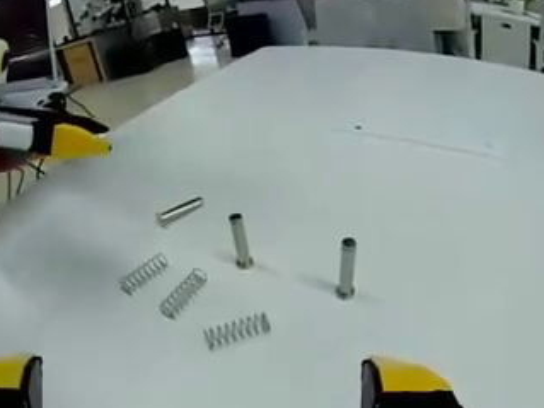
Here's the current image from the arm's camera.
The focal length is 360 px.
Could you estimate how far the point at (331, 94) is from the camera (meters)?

approx. 0.71 m

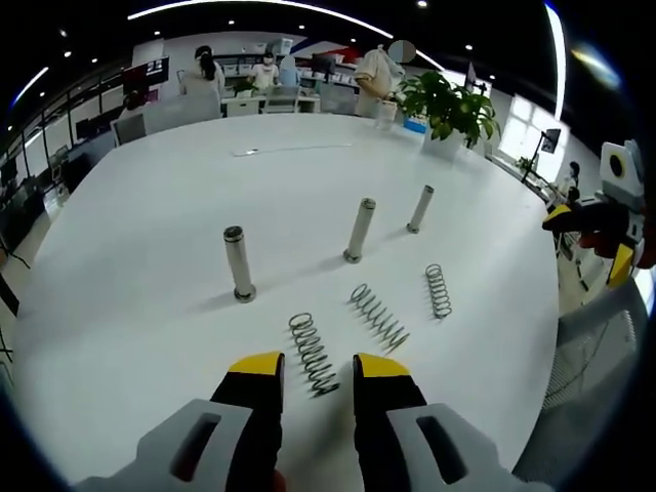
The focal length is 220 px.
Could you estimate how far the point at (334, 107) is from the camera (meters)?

approx. 1.98 m

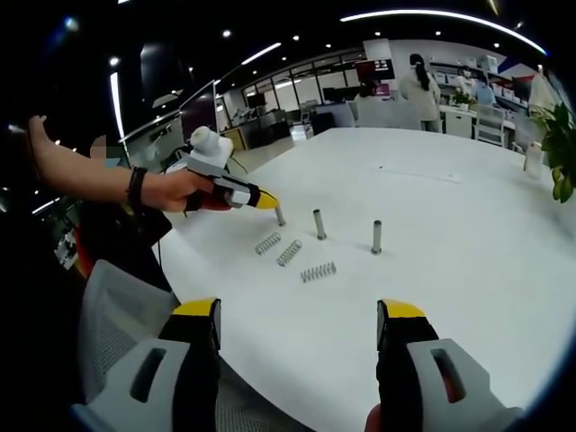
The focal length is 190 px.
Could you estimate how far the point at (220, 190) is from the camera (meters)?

approx. 0.30 m

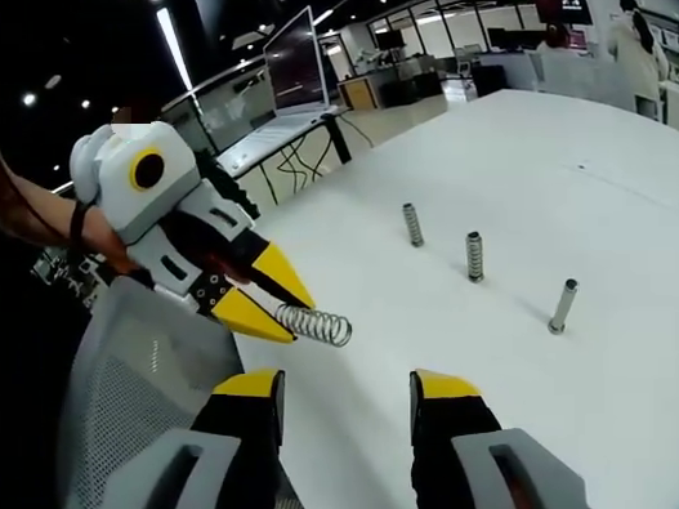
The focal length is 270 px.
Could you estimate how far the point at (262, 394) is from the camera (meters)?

approx. 0.08 m

